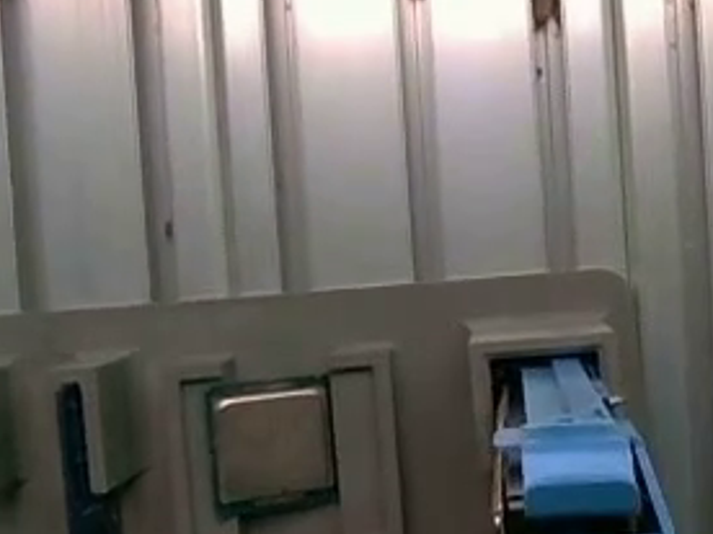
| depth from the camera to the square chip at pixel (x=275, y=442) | 29.8 cm |
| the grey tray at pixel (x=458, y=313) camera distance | 29.8 cm |
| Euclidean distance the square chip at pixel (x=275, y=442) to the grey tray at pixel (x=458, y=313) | 6.4 cm |
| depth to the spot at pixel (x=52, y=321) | 31.6 cm |
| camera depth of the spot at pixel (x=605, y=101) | 29.9 cm |
